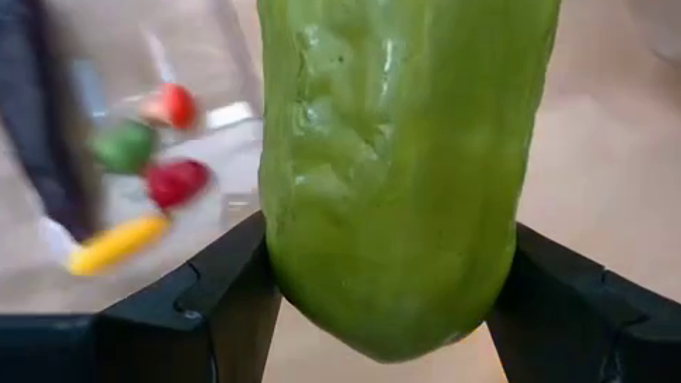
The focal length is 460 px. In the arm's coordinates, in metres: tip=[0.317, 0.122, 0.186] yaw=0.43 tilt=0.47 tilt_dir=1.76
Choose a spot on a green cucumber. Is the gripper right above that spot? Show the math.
Green cucumber: pixel (411, 103)
Spot straight below the gripper: (365, 230)
Offset right in the picture: about -0.004 m
Offset up in the picture: about 0.020 m
Picture right, in the arm's axes = (cos(yaw), sin(yaw)) = (cos(0.43), sin(0.43)) = (0.909, 0.417)
Picture up, in the arm's axes = (-sin(yaw), cos(yaw)) = (-0.417, 0.909)
Move = offset right * picture right + offset up * picture up = -0.004 * (0.909, 0.417) + 0.020 * (-0.417, 0.909) = (-0.012, 0.017) m
Goal = tip + move = (0.317, 0.122) + (-0.012, 0.017) = (0.305, 0.139) m
Distance to move = sqrt((-0.012)^2 + 0.017^2) = 0.021 m
Lined up (within 0.02 m)? 0.021 >= 0.02, so no
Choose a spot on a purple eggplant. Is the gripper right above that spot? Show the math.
Purple eggplant: pixel (24, 96)
Spot straight below the gripper: (365, 230)
Offset right in the picture: about -0.164 m
Offset up in the picture: about 0.067 m
Picture right, in the arm's axes = (cos(yaw), sin(yaw)) = (cos(0.43), sin(0.43)) = (0.909, 0.417)
Picture up, in the arm's axes = (-sin(yaw), cos(yaw)) = (-0.417, 0.909)
Move = offset right * picture right + offset up * picture up = -0.164 * (0.909, 0.417) + 0.067 * (-0.417, 0.909) = (-0.177, -0.007) m
Goal = tip + move = (0.317, 0.122) + (-0.177, -0.007) = (0.140, 0.115) m
Distance to move = sqrt((-0.177)^2 + (-0.007)^2) = 0.177 m
Lined up (within 0.02 m)? 0.177 >= 0.02, so no
